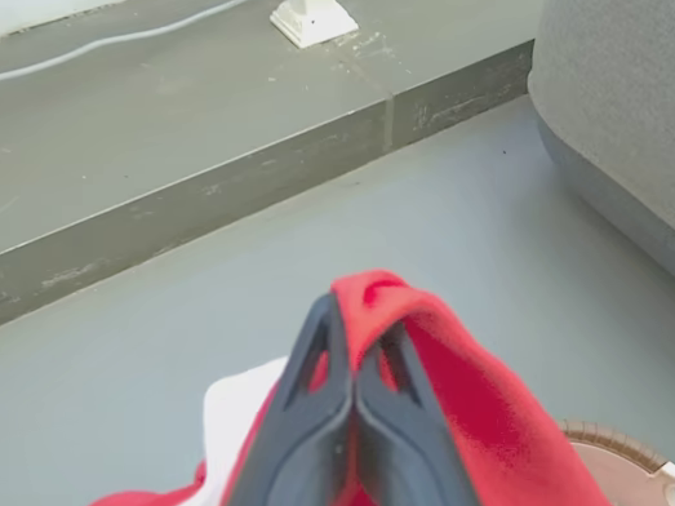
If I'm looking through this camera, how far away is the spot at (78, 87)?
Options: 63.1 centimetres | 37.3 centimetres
63.1 centimetres

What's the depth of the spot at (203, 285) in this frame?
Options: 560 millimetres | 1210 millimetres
560 millimetres

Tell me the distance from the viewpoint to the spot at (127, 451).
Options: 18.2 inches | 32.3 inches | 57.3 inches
18.2 inches

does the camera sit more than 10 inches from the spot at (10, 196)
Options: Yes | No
Yes

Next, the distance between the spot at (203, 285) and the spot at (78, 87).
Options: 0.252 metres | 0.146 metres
0.252 metres

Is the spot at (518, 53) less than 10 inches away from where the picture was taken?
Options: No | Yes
No

